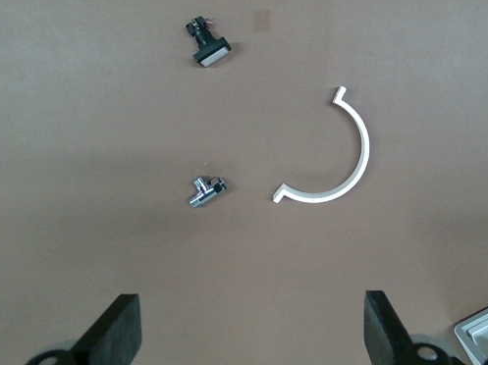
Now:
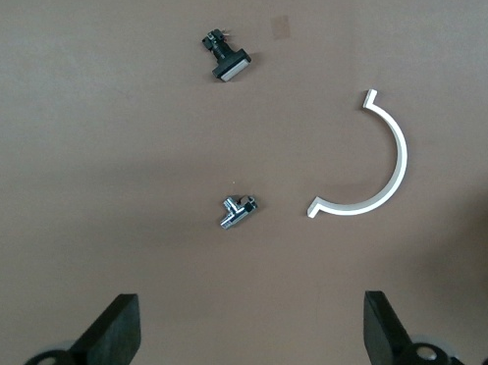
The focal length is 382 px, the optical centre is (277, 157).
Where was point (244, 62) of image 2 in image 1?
[224, 50]
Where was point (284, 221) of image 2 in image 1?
[250, 204]
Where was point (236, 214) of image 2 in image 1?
[205, 194]
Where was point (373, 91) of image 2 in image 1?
[343, 88]
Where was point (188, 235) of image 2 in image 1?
[157, 211]
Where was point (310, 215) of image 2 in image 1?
[275, 200]
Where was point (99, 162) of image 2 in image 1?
[76, 134]
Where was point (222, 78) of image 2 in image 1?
[202, 63]
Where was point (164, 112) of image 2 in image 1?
[144, 91]
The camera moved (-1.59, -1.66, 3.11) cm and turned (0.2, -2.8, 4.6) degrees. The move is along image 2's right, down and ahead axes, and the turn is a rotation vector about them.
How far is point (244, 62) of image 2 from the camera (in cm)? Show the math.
In image 1: (224, 50)
Lens distortion: small
Without the rotation = (224, 50) rotated by (-0.2, 2.8, -4.6) degrees = (235, 56)
Disparity in x = 235 − 244 = -9 px, too small to triangulate
Estimated depth ≈ 50.2 cm
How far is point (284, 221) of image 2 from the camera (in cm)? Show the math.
In image 1: (250, 204)
Lens distortion: small
Without the rotation = (250, 204) rotated by (-0.2, 2.8, -4.6) degrees = (273, 207)
Disparity in y = 207 − 221 = -14 px
Pixels from centre = 207 − 157 = 50 px
Depth = (focal length × move down − pixels from centre × move ahead) ÷ disparity = (382 × (-1.66) − 50 × 3.11) ÷ (-14) = (-634.12 − 155.5) ÷ (-14) = -789.62 ÷ (-14) = 56.4 cm
